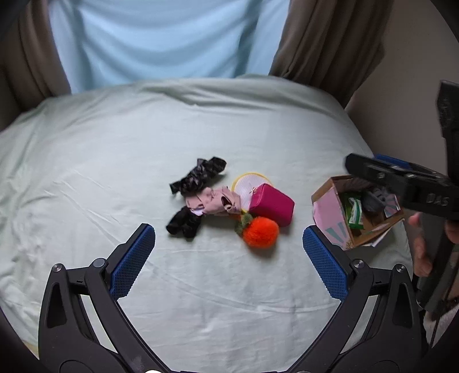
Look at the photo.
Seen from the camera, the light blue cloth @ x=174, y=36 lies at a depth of 63.6 cm.
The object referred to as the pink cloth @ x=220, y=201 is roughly 11.9 cm long.
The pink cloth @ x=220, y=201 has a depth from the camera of 34.9 cm.
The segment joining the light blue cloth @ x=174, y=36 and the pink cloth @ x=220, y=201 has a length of 83.7 cm.
